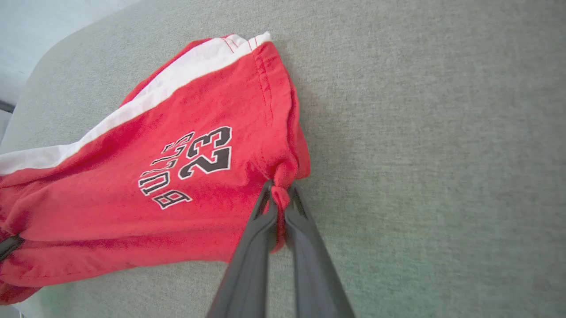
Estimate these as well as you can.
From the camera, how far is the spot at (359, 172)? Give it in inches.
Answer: Approximately 4.9 inches.
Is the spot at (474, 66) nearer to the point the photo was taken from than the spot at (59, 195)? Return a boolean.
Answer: true
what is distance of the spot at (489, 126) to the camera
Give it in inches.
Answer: It's 4.3 inches away.
